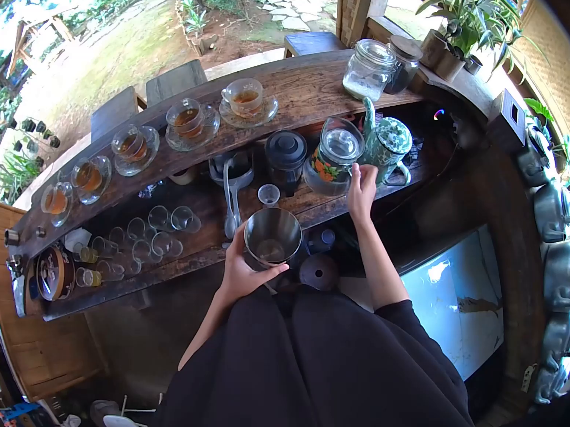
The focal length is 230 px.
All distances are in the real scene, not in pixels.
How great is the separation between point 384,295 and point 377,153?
0.312 metres

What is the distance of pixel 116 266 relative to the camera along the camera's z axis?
0.535 meters

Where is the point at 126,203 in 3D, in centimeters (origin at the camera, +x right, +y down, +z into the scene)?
(-49.4, -3.7, 58.5)

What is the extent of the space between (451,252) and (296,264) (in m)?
0.796

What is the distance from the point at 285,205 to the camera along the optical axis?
23.72 inches

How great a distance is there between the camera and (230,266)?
0.354 m

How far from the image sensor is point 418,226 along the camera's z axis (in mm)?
1094

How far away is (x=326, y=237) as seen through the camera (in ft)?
3.554

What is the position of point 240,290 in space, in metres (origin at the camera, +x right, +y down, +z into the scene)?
(-0.073, 0.128, 0.357)

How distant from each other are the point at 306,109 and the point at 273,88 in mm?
111

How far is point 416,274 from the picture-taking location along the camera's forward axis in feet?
1.958

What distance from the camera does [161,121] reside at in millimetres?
504

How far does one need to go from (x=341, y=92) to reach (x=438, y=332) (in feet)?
2.589

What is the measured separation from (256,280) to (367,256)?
22.7 centimetres

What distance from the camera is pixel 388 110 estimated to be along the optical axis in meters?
0.632

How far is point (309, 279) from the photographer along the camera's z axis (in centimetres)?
123.2

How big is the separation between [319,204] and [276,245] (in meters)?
0.205

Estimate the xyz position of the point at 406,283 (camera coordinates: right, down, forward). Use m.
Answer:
(0.368, 0.204, 0.586)
